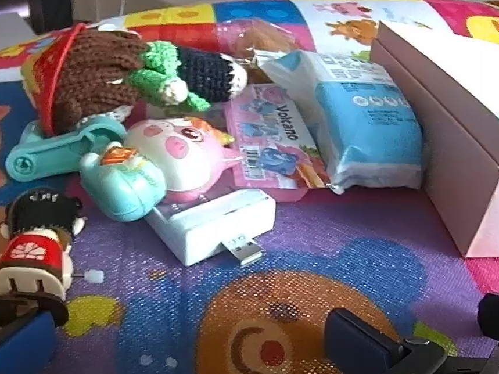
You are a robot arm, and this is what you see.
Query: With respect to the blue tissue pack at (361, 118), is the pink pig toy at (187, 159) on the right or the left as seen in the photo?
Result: left
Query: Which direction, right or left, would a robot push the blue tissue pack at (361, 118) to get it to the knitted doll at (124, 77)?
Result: left
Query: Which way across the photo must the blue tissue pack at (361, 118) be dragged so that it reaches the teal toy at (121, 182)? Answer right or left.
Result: left
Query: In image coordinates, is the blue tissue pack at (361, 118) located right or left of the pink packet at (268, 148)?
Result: right
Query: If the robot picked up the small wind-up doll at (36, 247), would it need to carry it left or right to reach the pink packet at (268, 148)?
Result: right
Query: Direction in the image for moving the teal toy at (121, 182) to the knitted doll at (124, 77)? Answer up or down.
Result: up
